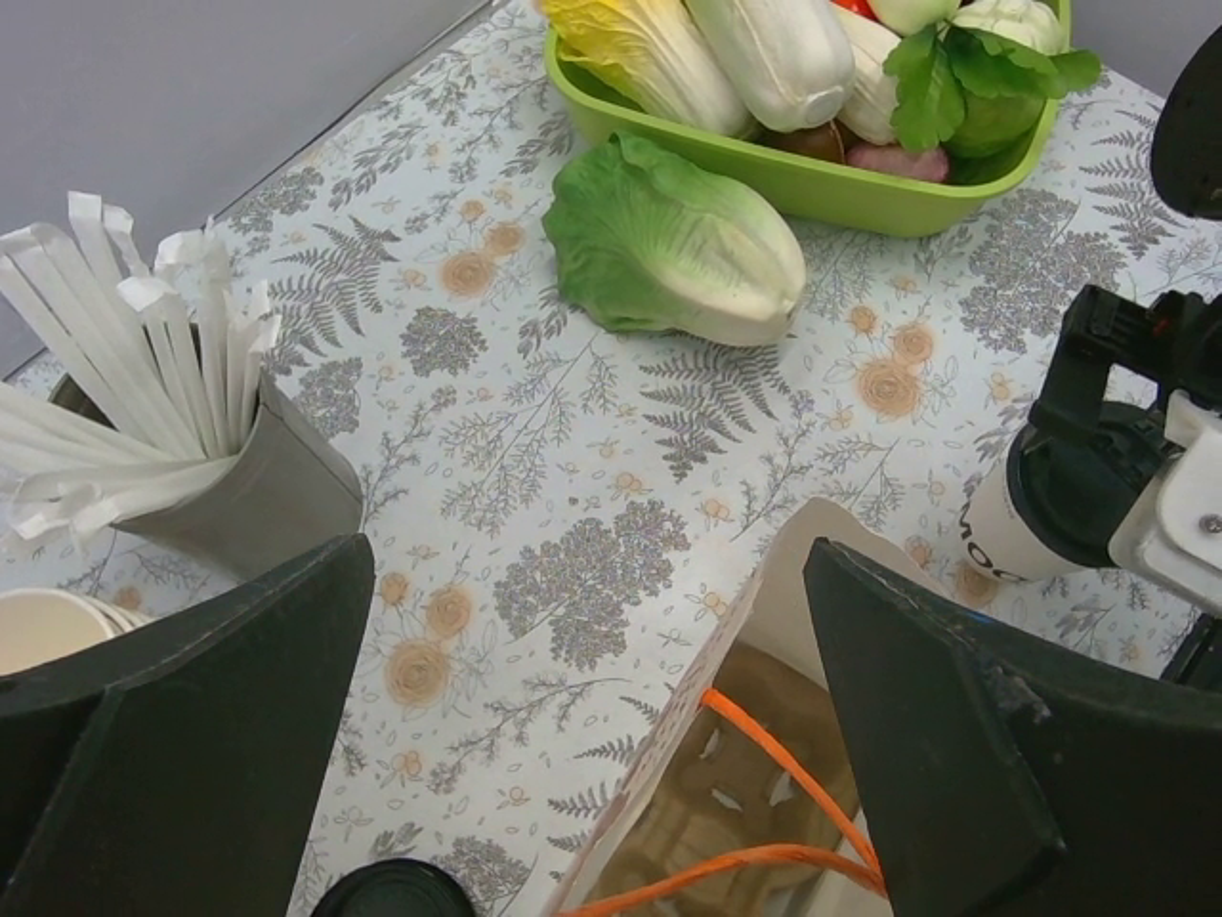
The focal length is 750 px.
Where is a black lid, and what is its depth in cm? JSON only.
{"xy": [392, 887], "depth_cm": 39.7}
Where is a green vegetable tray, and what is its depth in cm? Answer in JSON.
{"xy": [829, 191], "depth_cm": 51.1}
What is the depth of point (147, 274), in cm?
34.0
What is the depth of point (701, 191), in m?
0.47
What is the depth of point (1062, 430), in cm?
27.4
